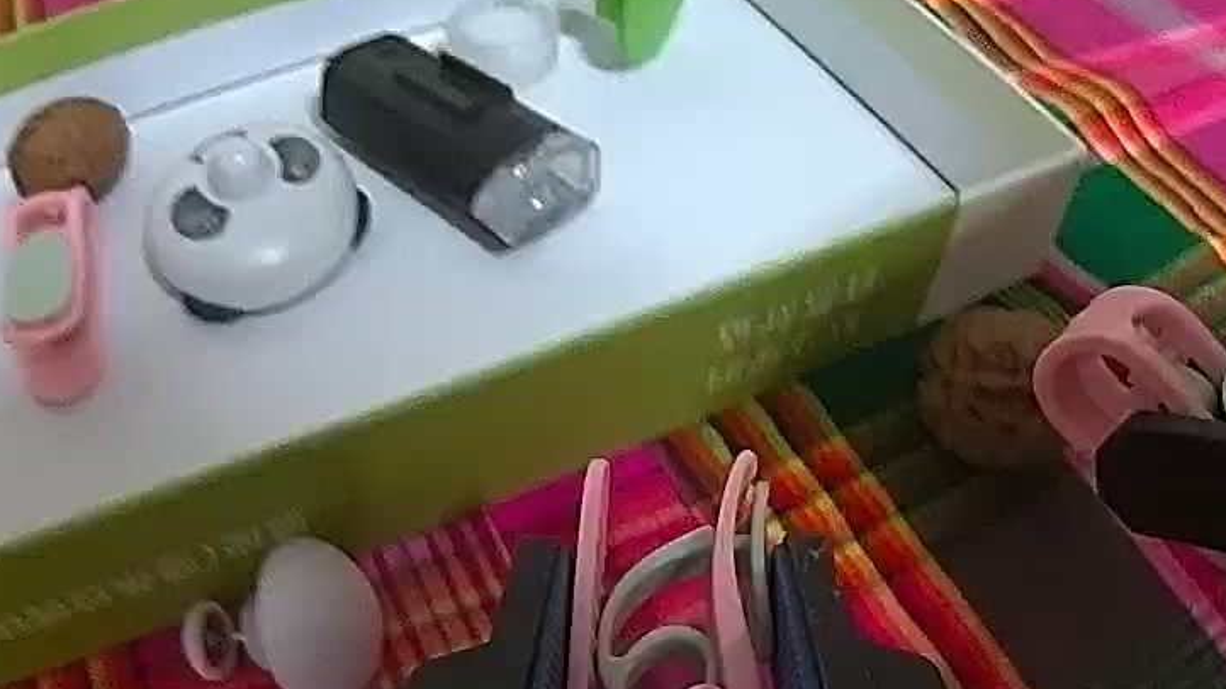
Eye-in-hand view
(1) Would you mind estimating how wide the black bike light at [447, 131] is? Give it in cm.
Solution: around 3 centimeters
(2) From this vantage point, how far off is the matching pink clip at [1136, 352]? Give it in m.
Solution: around 0.13 meters
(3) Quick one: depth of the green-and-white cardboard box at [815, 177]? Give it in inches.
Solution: around 9 inches
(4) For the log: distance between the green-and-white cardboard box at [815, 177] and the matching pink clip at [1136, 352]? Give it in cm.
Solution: around 11 centimeters
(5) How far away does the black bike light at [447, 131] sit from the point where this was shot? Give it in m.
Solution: around 0.21 meters
